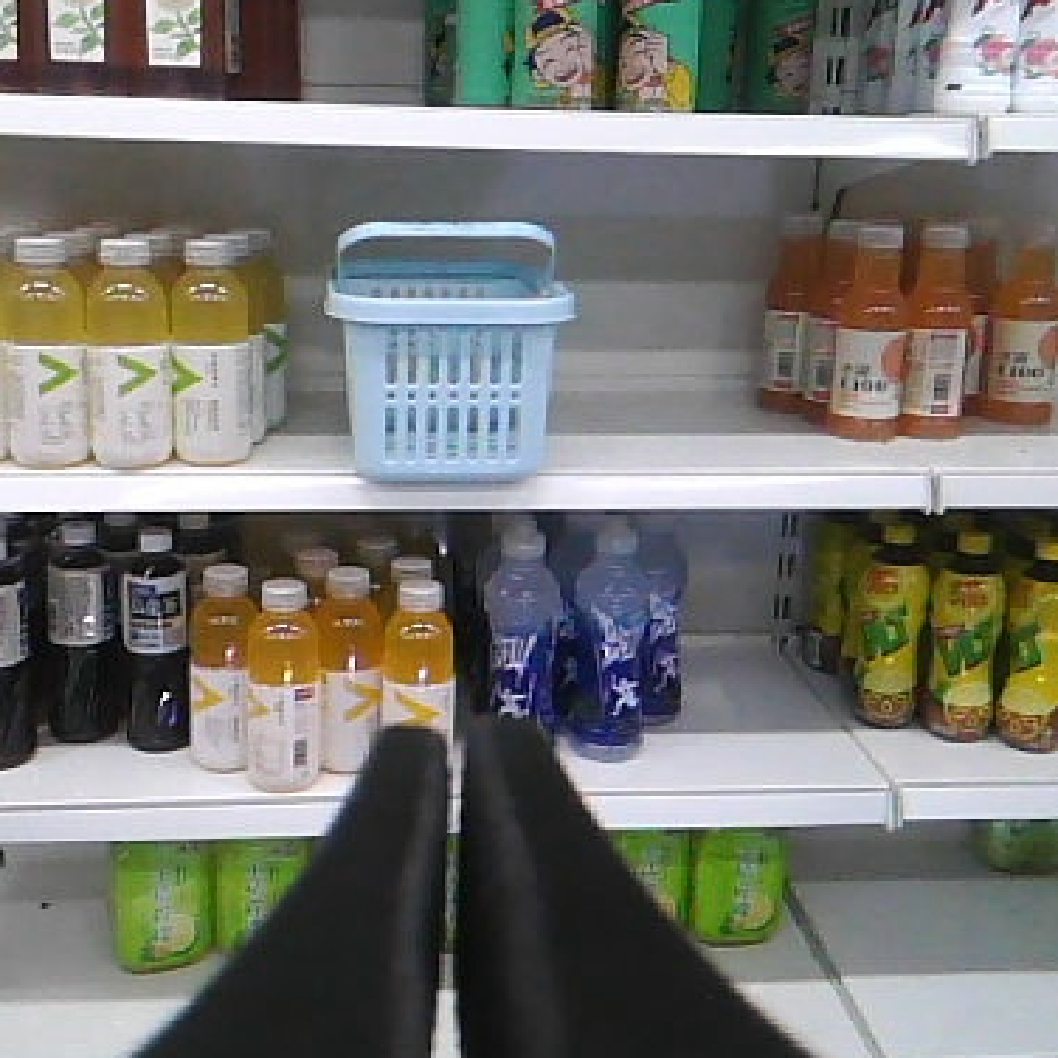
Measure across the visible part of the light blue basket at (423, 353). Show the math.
Physical span ≈ 16.6 cm
Opposite edges: (344, 353), (555, 353)
Span in pixels = 555 − 344 = 211 px
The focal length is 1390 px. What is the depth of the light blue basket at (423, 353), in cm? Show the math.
Depth = focal length × physical span / span in pixels = 1390 × 16.6 / 211 = 109.4 cm
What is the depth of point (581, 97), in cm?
110.0
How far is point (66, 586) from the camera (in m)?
1.273
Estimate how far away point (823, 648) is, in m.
1.505
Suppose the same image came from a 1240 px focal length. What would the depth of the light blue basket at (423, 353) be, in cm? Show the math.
Depth = focal length × physical span / span in pixels = 1240 × 16.6 / 211 = 97.6 cm
